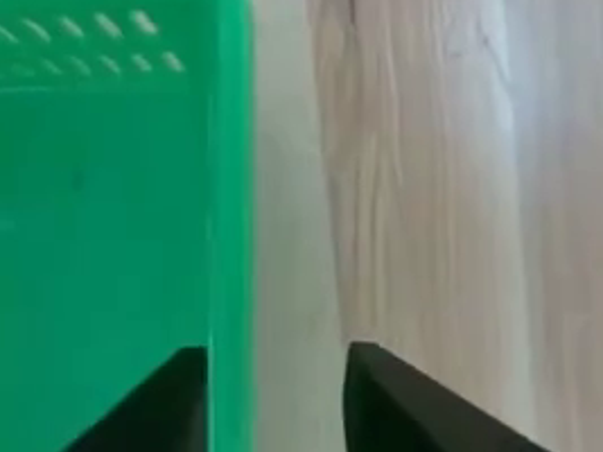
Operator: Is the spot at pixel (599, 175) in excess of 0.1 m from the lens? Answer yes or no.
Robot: Yes.
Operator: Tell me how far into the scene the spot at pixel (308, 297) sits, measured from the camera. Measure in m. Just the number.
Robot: 0.194
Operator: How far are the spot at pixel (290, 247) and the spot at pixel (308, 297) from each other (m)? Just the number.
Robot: 0.014
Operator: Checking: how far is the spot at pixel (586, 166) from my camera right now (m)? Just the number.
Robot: 0.188
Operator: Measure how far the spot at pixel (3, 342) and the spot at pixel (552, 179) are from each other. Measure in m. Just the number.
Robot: 0.147
